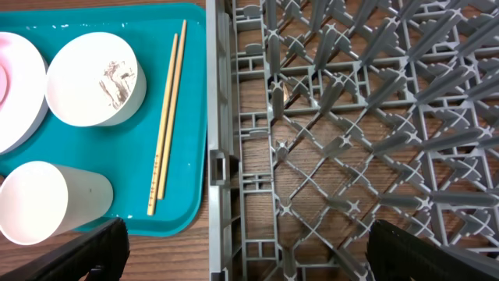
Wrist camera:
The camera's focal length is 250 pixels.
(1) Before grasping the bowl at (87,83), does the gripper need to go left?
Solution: Yes
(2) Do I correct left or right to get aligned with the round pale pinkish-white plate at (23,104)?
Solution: left
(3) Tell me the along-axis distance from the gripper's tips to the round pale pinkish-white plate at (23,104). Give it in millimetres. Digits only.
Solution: 273
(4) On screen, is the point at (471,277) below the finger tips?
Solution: Yes
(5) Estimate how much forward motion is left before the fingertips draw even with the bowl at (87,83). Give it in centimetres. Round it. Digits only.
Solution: 26
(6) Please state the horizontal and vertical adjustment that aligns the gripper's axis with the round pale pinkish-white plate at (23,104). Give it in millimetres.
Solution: left: 322 / down: 32
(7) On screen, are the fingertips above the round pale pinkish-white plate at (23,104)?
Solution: No
